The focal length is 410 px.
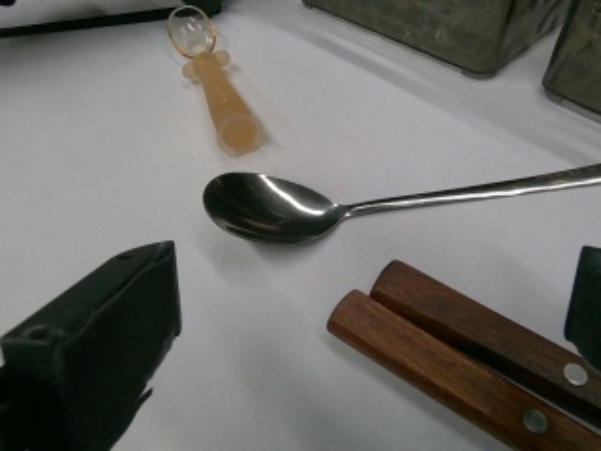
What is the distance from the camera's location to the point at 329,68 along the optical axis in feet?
0.734

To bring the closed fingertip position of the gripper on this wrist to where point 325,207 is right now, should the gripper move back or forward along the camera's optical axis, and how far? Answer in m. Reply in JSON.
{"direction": "forward", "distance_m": 0.047}

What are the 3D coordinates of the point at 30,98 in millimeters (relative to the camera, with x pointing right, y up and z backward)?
(-158, 75, -251)

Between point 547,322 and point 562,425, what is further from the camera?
point 547,322

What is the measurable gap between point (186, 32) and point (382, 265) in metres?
0.217

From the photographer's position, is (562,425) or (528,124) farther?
(528,124)

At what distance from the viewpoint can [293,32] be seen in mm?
255

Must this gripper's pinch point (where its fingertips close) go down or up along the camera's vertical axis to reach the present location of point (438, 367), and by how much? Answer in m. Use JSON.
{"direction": "down", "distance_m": 0.033}

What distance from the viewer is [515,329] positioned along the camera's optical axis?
112mm

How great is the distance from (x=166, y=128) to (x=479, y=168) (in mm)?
152

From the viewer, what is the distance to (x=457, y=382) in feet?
0.350

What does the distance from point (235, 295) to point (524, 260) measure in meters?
0.101

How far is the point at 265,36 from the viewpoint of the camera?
25.6 centimetres

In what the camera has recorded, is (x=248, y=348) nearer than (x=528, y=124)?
Yes

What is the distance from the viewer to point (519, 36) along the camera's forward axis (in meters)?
0.194

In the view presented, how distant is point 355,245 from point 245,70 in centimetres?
13.8

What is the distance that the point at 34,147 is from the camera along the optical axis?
220mm

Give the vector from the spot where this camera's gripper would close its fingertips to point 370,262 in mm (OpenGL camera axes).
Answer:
(8, -7, -34)

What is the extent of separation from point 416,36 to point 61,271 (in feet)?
0.663

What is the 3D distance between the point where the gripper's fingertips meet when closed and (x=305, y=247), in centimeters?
4.5

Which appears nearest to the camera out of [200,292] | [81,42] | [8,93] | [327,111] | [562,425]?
[562,425]

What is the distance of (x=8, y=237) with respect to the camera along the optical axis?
182 millimetres

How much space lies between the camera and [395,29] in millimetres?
224

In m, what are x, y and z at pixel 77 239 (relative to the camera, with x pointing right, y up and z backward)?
(-0.091, -0.006, -0.175)

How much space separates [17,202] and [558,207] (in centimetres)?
23.1

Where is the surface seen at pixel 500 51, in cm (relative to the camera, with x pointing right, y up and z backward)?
(9.6, 8.4, -18.9)

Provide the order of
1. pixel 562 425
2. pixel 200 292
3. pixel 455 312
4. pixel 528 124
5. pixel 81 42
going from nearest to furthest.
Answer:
pixel 562 425 → pixel 455 312 → pixel 200 292 → pixel 528 124 → pixel 81 42
